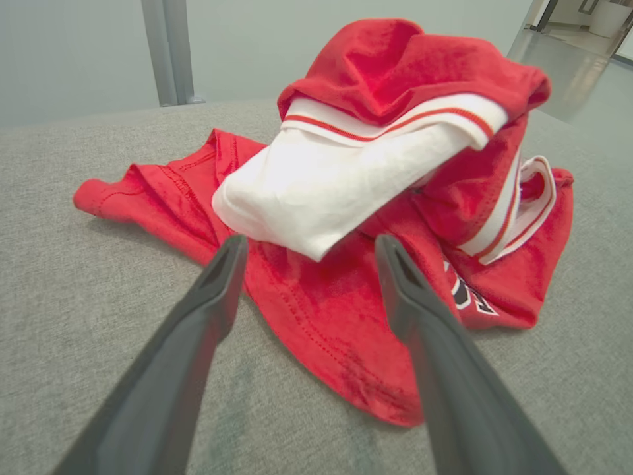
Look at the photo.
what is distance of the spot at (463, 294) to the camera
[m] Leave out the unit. 0.159
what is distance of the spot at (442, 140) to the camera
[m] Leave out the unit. 0.123
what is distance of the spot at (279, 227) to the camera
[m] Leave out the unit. 0.147
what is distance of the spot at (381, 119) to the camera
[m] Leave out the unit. 0.163
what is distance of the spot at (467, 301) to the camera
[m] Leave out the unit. 0.159
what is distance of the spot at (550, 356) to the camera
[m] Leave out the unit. 0.185
